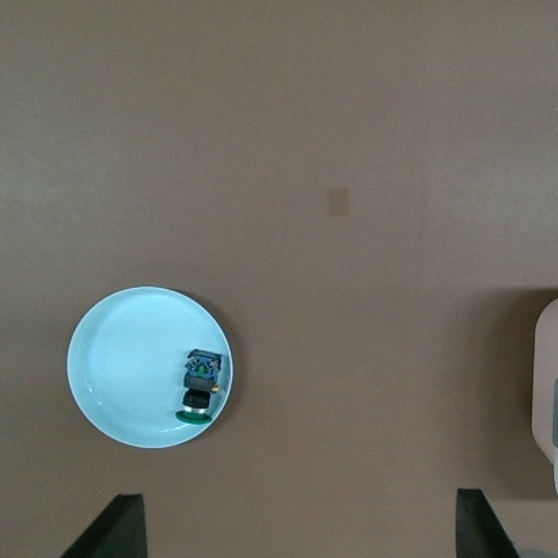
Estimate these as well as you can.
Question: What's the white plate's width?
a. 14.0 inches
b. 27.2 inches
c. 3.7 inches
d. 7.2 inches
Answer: d

